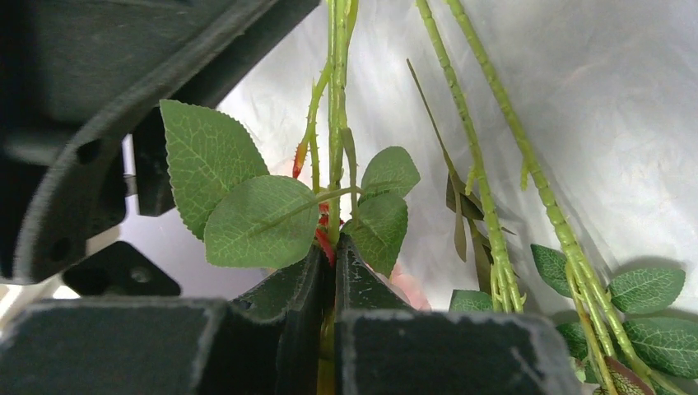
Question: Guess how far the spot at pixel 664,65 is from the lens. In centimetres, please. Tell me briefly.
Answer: That's 12.7 centimeters.

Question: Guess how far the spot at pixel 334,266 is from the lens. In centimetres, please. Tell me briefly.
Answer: That's 10.9 centimeters.

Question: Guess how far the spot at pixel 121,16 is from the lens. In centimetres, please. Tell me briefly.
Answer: That's 8.9 centimeters.

